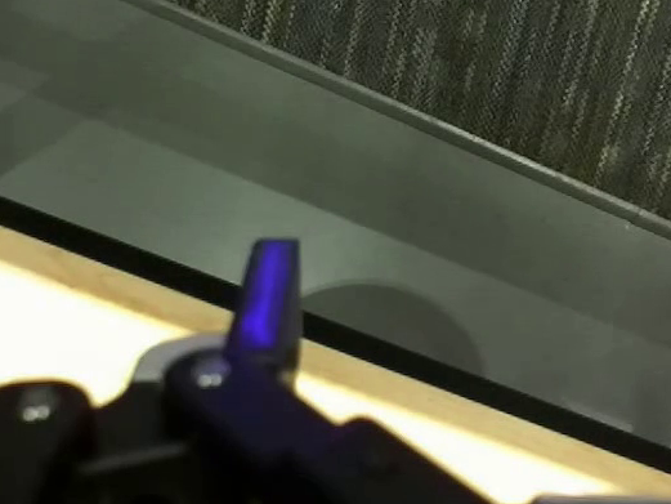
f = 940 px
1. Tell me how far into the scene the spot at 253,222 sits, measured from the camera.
About 1.42m from the camera.
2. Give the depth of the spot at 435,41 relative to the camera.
Its depth is about 1.31m.
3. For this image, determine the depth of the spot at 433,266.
The depth is 1.43m.
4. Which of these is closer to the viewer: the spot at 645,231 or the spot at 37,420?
The spot at 37,420 is nearer the lens.
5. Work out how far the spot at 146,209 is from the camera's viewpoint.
Around 1.41m.
